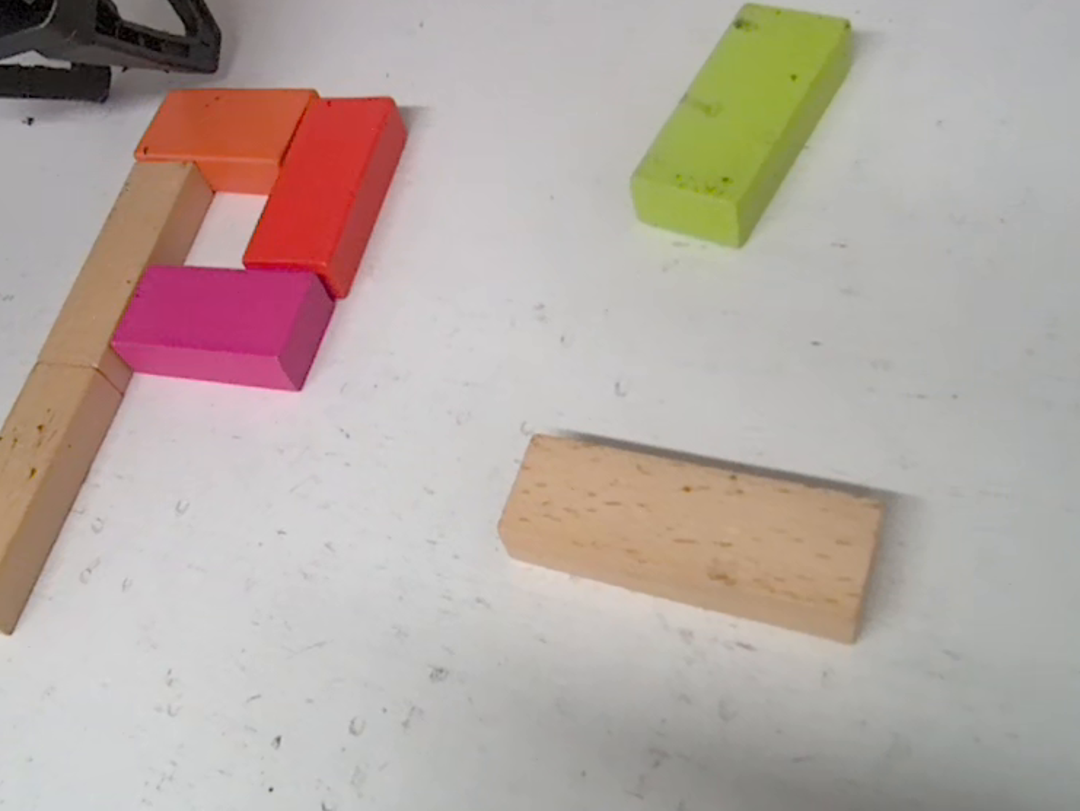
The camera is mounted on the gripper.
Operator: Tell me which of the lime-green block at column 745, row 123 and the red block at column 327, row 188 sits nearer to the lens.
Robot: the lime-green block
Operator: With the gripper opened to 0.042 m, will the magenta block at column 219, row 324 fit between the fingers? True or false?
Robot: true
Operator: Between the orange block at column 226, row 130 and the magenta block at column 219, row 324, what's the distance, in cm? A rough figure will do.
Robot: 8 cm
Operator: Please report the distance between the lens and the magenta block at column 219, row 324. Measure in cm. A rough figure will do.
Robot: 28 cm
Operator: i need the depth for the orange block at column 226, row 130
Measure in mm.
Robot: 315 mm
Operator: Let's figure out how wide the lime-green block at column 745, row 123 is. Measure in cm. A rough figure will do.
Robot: 3 cm
